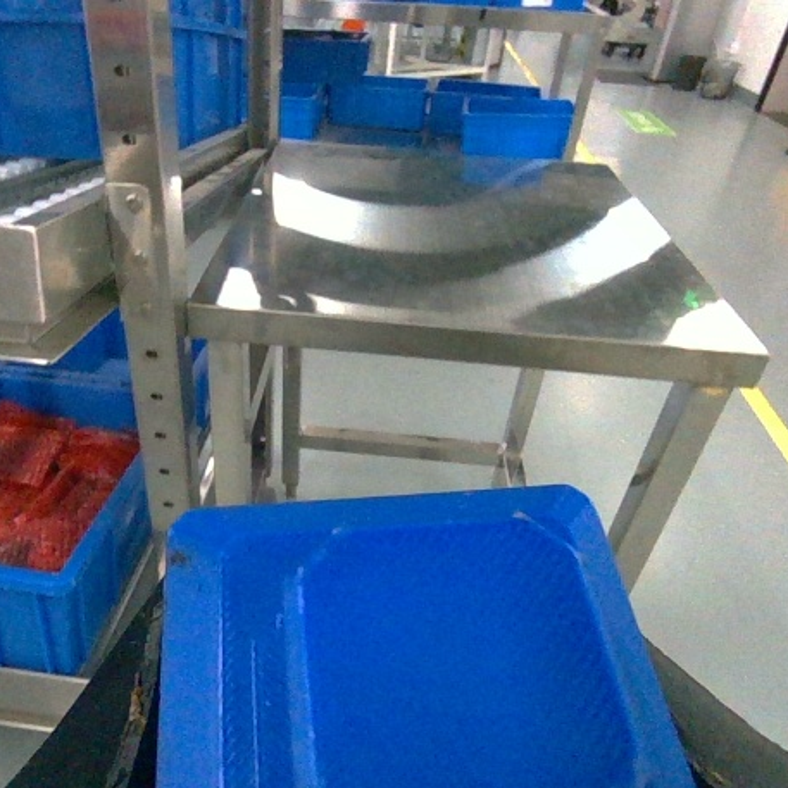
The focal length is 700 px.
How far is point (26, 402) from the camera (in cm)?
116.6
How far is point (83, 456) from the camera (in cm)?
107.9
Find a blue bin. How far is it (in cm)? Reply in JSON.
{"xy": [394, 662], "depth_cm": 6.5}
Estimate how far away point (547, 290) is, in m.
0.737
